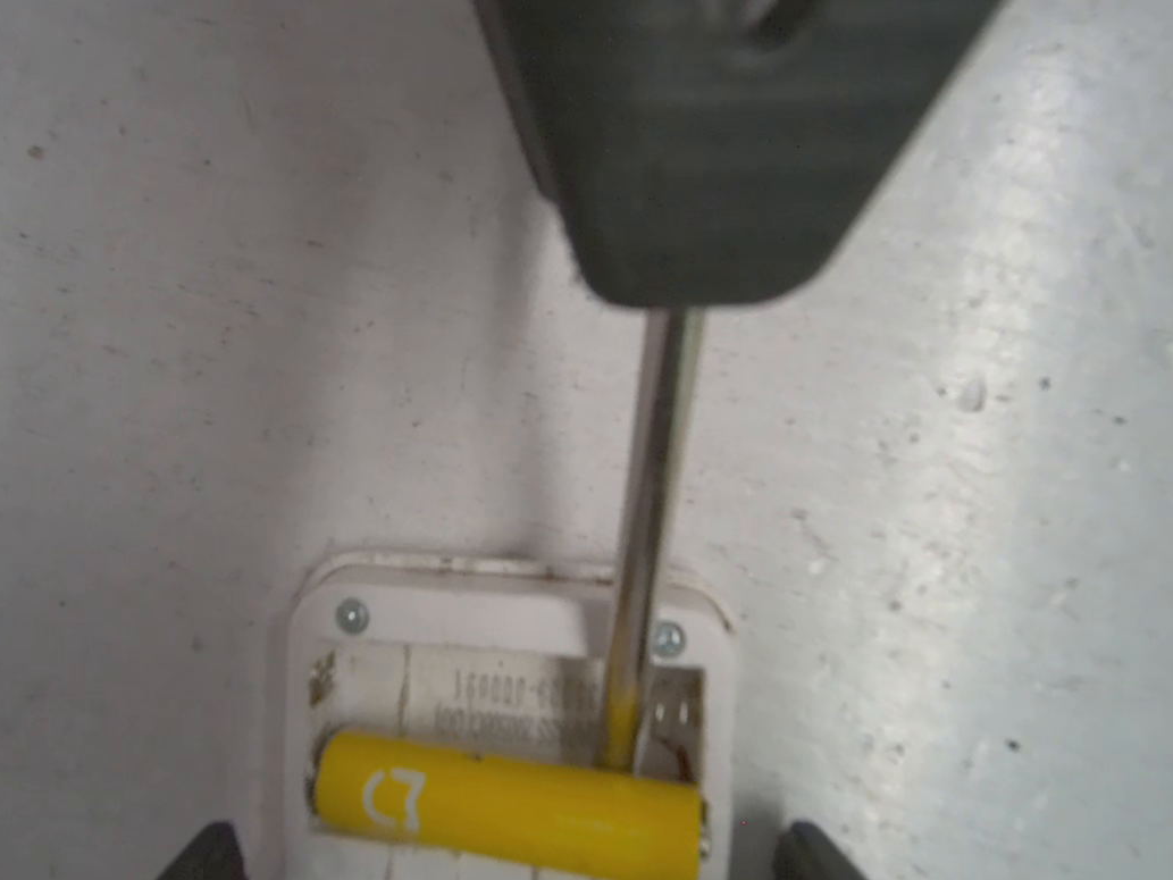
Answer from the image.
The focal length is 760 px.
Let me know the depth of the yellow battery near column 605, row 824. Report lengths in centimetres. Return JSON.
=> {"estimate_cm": 8.7}
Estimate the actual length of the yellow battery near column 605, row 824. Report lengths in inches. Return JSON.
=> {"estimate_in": 1.8}
